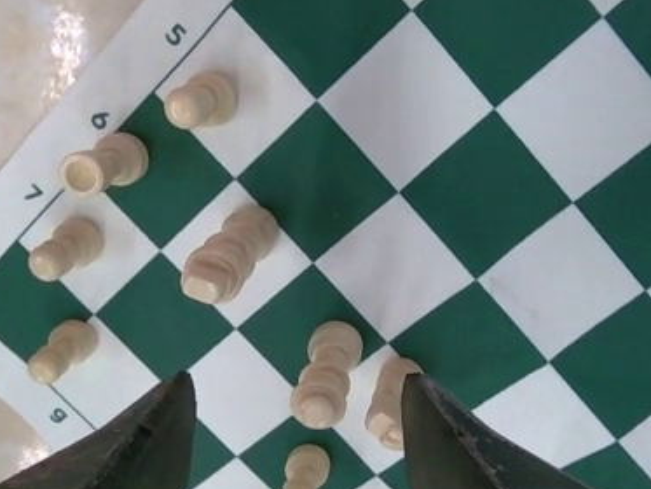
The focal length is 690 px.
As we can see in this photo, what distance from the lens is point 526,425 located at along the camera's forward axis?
0.230 m

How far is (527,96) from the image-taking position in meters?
0.202

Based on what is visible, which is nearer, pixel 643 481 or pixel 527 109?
pixel 527 109

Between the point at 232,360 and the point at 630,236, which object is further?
the point at 232,360

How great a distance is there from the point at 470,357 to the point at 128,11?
154 mm

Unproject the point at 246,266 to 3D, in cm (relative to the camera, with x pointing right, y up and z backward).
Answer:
(-2.2, -0.6, -19.2)

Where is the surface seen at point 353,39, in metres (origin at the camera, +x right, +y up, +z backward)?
(0.008, 0.060, -0.205)

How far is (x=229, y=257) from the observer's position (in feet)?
0.600

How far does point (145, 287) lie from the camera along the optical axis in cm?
23.7

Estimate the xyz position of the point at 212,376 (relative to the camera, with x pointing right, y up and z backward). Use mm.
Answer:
(-41, -48, -243)

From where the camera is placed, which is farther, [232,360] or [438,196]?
[232,360]

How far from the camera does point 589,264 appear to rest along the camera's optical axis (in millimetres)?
213

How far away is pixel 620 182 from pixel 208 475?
178 millimetres

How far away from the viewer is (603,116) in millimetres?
201

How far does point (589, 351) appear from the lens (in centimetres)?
22.0

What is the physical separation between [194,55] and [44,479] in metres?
0.155

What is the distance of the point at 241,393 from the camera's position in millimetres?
243

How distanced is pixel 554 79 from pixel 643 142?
32mm

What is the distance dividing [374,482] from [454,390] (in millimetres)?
48

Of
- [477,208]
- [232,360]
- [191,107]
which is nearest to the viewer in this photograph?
[191,107]

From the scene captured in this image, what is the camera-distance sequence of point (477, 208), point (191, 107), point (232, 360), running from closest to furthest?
point (191, 107), point (477, 208), point (232, 360)

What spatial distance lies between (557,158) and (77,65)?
0.152 m

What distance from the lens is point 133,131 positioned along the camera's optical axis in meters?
0.222
